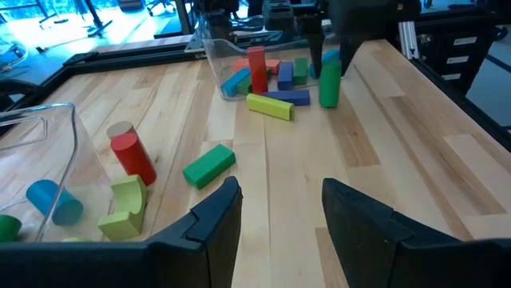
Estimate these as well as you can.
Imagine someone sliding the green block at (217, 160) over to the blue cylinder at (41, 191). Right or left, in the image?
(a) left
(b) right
a
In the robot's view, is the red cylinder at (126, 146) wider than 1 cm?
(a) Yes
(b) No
a
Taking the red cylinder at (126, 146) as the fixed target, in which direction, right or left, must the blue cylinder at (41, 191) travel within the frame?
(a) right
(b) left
a
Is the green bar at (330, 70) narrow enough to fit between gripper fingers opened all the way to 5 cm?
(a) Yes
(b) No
a
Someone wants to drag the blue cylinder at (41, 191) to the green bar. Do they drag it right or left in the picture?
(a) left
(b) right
b
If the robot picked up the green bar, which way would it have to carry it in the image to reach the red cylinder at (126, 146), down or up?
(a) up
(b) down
b
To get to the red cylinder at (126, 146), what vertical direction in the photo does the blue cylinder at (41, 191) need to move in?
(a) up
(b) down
a
